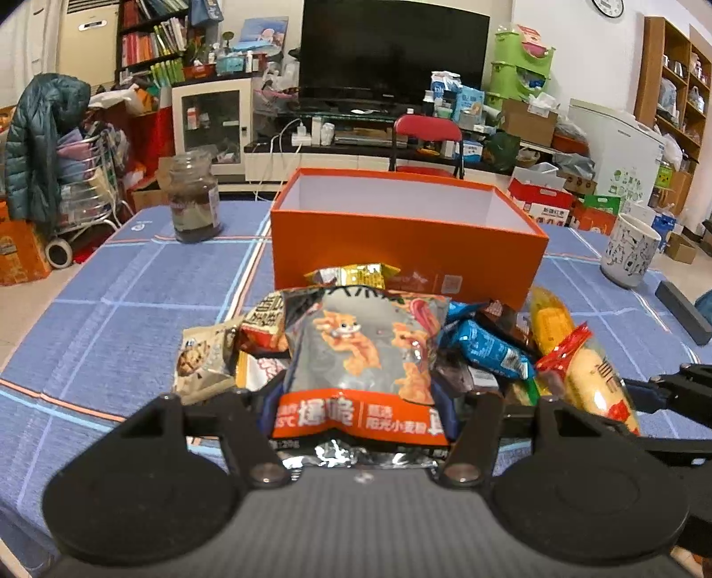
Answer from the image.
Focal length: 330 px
Along the viewing direction, how far away is the blue checked cloth at (111, 320) (cm)? A rough figure will do. Digits only.
30
What's the difference between how far the white patterned mug at (628, 251) is and how far the open orange box at (401, 240) is from the camera (cm)? A rough figure will do. Digits only.
11
What distance separates the spot at (587, 196) from the camera (cm)? A rough figure will do. Digits only.
143
Tell me the distance from the viewpoint to the spot at (388, 472). (Unit: cm) A rough figure will do. Digits only.
6
quick check: the red chair at (427, 134) or the cracker pack at (588, 378) closer to cam?
cracker pack
Is the gap between the camera and the spot at (366, 85) smaller than 80 centimetres? (Y/N)
N.
Tell me if the spot at (220, 379) is beyond 16 centimetres from the camera. (Y/N)
Y.
